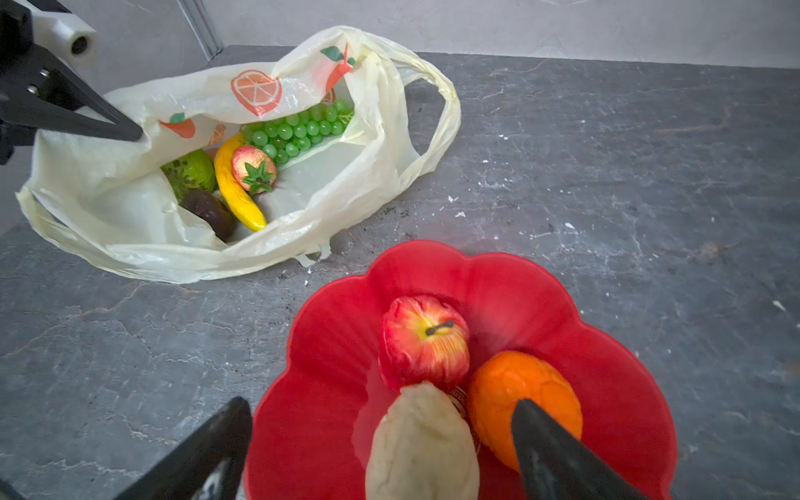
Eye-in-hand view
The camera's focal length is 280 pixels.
1. Filling the blank in 'the red apple is to the ___ of the green bumpy fruit located at column 191, row 171', which word makes it false, left or right? Answer in JSON.
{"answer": "left"}
2. Seen from the camera, does reaching the glossy yellow banana from its left put the hand between the red apple and the glossy yellow banana? Answer in JSON.
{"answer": "no"}
3. In image pixel coordinates, with x growing rightward, does the cream oval fruit located at column 422, row 442 have a larger x value than the green cap located at column 259, row 177? Answer in JSON.
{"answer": "yes"}
4. If a robot sorting these two by position mixed up its rule and ordered them right-to-left instead of left-to-right, which comes first, the cream oval fruit located at column 422, row 442 or the green bumpy fruit located at column 191, row 171? Answer in JSON.
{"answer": "the cream oval fruit"}
5. Going by the picture, should the dark brown fruit located at column 209, row 209 be shifted right or left to make it less off-centre? Answer in JSON.
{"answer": "right"}
6. Which word, left or right, makes 'the glossy yellow banana is not to the ___ of the gripper' true from the camera's view? Answer in JSON.
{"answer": "right"}
